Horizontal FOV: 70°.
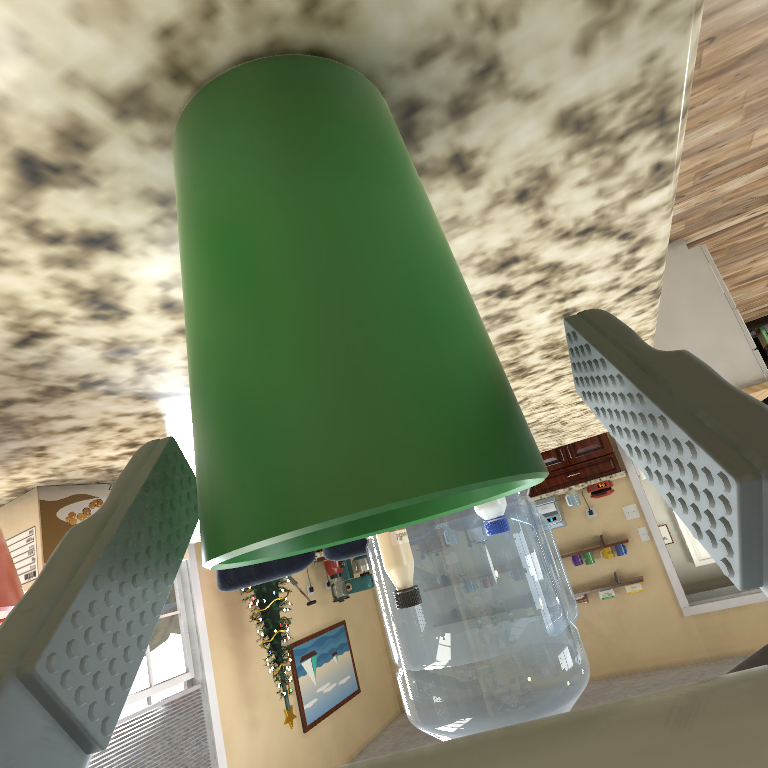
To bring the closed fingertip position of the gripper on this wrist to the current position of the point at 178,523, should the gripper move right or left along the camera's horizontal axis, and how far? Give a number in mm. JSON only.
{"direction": "left", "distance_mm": 48}

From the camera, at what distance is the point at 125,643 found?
105 millimetres

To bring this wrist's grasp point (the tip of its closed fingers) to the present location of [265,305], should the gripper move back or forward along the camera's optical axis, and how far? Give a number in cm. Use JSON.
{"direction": "back", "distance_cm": 4.4}

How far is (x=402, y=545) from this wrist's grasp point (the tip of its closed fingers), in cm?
51.7

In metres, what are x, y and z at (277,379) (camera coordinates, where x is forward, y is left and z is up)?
(0.097, 0.019, 0.001)

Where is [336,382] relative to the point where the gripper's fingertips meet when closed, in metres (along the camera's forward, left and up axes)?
(-0.052, 0.006, 0.008)

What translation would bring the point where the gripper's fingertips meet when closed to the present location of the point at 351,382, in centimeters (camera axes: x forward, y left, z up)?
(-5.2, 0.3, 0.8)

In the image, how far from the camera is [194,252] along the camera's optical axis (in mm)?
118

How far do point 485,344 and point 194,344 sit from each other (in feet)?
0.198

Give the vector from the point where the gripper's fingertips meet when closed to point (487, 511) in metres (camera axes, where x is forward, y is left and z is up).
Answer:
(0.541, -0.132, -0.151)

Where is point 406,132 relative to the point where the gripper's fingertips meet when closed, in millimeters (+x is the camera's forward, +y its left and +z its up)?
(14, -9, 81)

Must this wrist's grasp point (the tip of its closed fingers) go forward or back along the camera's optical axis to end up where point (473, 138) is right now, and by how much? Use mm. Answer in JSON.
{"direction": "forward", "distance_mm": 24}

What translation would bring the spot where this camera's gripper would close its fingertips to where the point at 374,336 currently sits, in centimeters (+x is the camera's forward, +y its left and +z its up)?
(-4.8, -0.1, 1.6)

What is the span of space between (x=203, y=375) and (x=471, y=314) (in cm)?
5.6

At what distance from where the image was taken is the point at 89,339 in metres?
0.224

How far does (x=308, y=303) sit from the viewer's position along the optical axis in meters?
0.100

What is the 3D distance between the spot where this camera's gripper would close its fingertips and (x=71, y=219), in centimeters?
10.4

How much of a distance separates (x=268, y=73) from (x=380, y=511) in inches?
3.89

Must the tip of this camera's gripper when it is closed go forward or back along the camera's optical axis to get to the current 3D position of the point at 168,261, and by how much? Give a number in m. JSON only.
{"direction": "forward", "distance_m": 0.043}

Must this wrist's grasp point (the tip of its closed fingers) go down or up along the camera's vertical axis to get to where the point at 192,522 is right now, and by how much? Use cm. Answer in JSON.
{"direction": "down", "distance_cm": 2.8}
